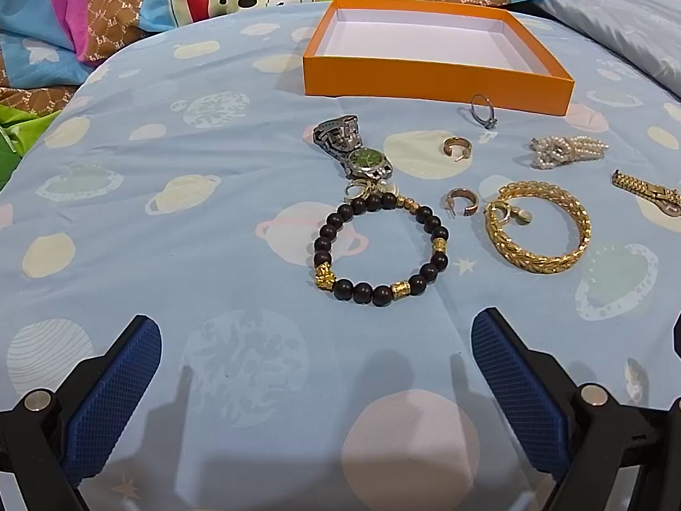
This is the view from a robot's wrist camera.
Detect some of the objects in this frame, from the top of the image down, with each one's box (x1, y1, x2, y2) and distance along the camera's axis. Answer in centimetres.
1. silver watch: [313, 115, 393, 183], 23.1 cm
2. pearl bracelet: [530, 136, 608, 169], 20.9 cm
3. gold bracelet: [484, 181, 591, 274], 18.8 cm

